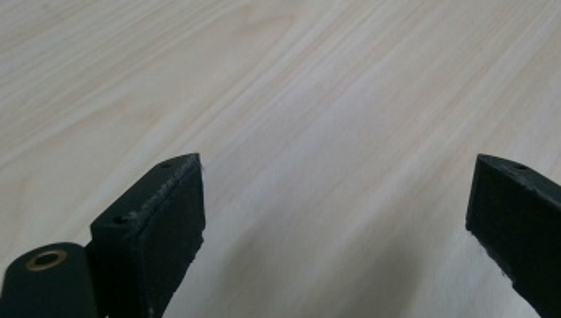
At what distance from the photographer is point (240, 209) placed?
130 mm

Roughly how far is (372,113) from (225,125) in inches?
2.41

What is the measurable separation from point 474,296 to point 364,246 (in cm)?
3.9

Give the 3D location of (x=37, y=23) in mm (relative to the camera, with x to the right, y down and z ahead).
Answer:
(-119, -67, 179)

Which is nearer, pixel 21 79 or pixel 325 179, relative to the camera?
pixel 325 179

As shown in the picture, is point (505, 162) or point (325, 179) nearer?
point (505, 162)

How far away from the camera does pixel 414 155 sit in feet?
0.44

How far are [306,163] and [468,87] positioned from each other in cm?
8.0

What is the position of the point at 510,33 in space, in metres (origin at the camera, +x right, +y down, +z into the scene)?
(0.111, -0.061, 0.160)

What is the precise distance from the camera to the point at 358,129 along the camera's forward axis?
141mm

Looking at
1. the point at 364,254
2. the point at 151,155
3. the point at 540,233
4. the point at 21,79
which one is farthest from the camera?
the point at 21,79

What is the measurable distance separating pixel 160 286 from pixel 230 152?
0.07 meters

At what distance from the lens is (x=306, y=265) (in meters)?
0.12

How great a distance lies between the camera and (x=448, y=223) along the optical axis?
0.401ft

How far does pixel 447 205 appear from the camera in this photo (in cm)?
12.5

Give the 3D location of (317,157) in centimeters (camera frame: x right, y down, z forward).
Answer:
(1.5, -0.1, 13.7)

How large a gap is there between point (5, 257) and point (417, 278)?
14.2 centimetres

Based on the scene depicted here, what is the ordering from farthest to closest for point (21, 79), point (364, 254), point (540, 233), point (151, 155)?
1. point (21, 79)
2. point (151, 155)
3. point (364, 254)
4. point (540, 233)

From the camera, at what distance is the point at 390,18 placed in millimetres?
168

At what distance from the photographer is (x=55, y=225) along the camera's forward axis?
0.13m

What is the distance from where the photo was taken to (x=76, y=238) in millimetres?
129

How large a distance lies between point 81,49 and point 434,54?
0.541 feet

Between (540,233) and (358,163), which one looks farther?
(358,163)
